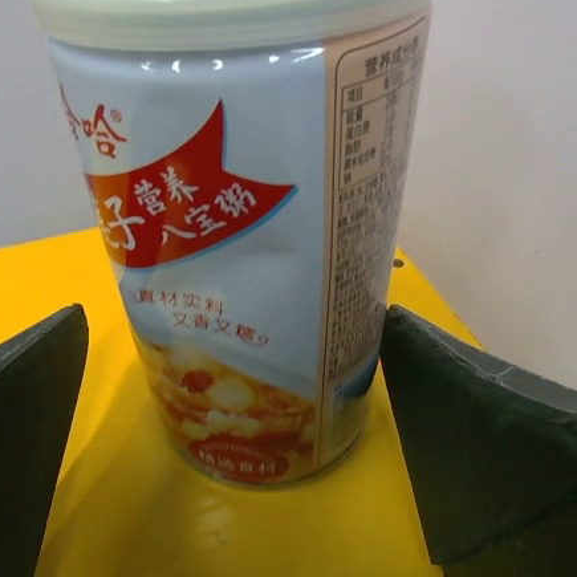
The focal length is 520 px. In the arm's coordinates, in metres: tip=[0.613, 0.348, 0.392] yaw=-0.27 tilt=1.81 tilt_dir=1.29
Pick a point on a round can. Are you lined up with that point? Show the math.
Round can: at (244, 166)
Going straight down, the gripper lands at: (235, 377)
Offset right in the picture ≈ 0.005 m
Offset up in the picture ≈ -0.041 m, ignoring height (the point only appears above the landing spot because of the viewpoint)
Picture right, in the arm's axes = (cos(yaw), sin(yaw)) = (cos(-0.27), sin(-0.27)) = (0.964, -0.267)
Picture up, in the arm's axes = (-sin(yaw), cos(yaw)) = (0.267, 0.964)
Move = offset right · picture right + offset up · picture up = 0.005 · (0.964, -0.267) + (-0.041) · (0.267, 0.964) = (-0.006, -0.041) m
New position = tip + move = (0.613, 0.348) + (-0.006, -0.041) = (0.607, 0.307) m
Distance to move = √((-0.006)² + (-0.041)²) = 0.041 m
Lined up (within 0.02 m)? 0.041 ≥ 0.02, so no
